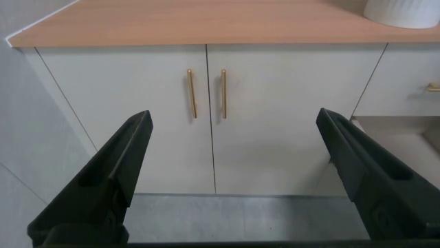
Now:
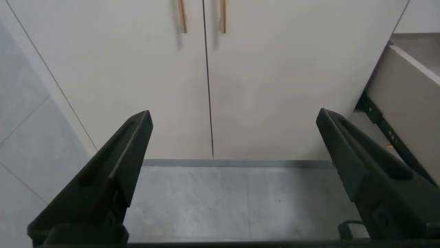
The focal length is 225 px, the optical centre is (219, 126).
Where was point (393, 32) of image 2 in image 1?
[354, 114]
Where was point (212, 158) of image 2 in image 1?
[214, 192]
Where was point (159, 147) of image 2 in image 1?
[171, 185]
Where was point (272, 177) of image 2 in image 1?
[265, 207]
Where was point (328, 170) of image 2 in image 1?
[313, 200]
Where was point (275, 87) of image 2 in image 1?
[265, 147]
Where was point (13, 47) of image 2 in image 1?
[63, 124]
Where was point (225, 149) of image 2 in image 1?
[225, 187]
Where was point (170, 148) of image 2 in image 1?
[180, 186]
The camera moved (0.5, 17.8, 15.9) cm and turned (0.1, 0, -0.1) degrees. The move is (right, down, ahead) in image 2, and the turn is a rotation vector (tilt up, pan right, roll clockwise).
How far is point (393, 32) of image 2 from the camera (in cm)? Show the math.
In image 1: (354, 114)
Lens distortion: small
With the camera's turn undone = (354, 114) rotated by (-0.1, 0, 0.1) degrees = (354, 115)
Shift in y = 115 − 32 = 83 px
Pixels from centre = 115 − 126 = -11 px
Depth = (focal length × move down − pixels from centre × move ahead) ÷ shift = (225 × 17.8 − (-11) × 15.9) ÷ 83 = (4005 − (-174.9)) ÷ 83 = 4179.9 ÷ 83 = 50.4 cm
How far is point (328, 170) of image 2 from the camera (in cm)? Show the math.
In image 1: (313, 200)
Lens distortion: small
With the camera's turn undone = (313, 200) rotated by (-0.1, 0, 0.1) degrees = (313, 201)
Shift in y = 201 − 170 = 31 px
Pixels from centre = 201 − 126 = 75 px
Depth = (focal length × move down − pixels from centre × move ahead) ÷ shift = (225 × 17.8 − 75 × 15.9) ÷ 31 = (4005 − 1192.5) ÷ 31 = 2812.5 ÷ 31 = 90.7 cm
